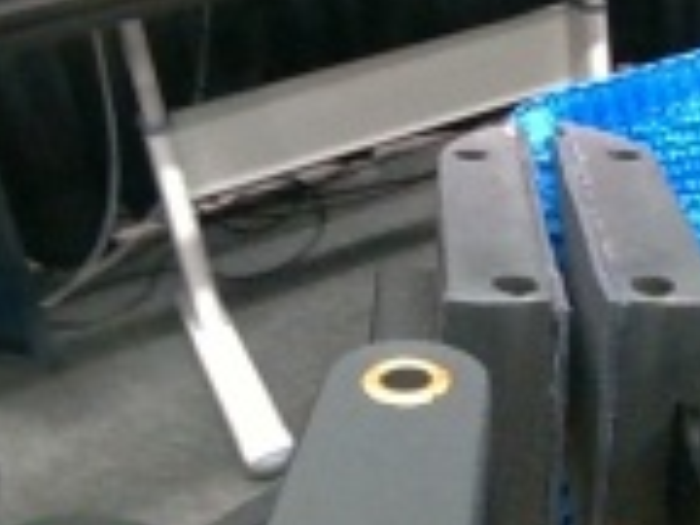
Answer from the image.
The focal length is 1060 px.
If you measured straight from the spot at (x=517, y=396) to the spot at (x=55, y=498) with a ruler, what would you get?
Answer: roughly 1.51 metres
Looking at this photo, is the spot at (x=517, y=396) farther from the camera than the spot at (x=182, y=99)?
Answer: nope
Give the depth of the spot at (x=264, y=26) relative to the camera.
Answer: roughly 1.96 metres
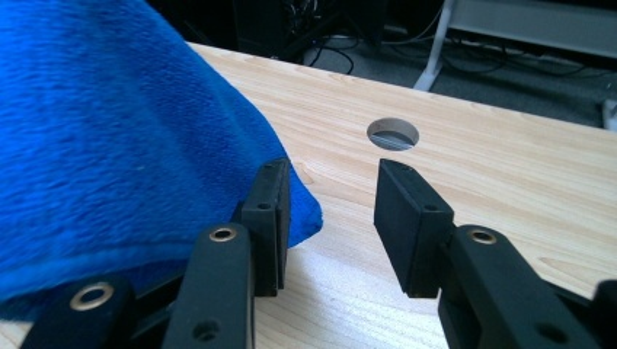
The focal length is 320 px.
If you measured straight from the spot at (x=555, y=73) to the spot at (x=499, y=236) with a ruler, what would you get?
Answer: roughly 1.92 metres
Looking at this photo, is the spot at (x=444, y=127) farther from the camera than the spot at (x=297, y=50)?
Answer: nope
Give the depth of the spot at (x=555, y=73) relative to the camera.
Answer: roughly 1.51 metres
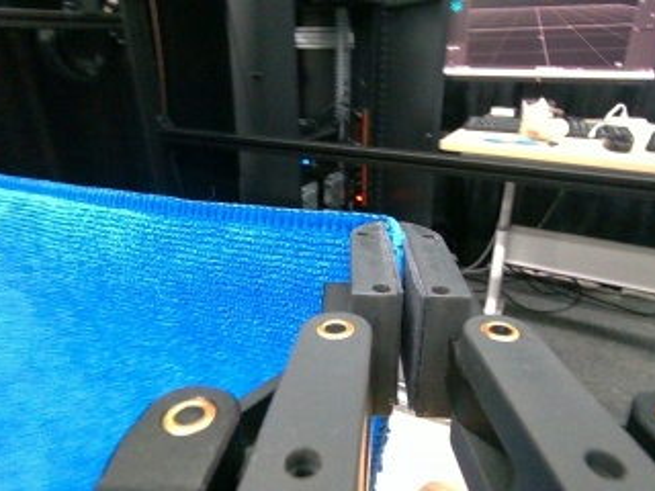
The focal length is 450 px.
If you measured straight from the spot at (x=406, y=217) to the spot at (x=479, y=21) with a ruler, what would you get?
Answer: roughly 0.72 metres
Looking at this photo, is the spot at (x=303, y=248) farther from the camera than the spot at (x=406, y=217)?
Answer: nope
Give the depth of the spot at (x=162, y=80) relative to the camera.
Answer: roughly 1.39 metres
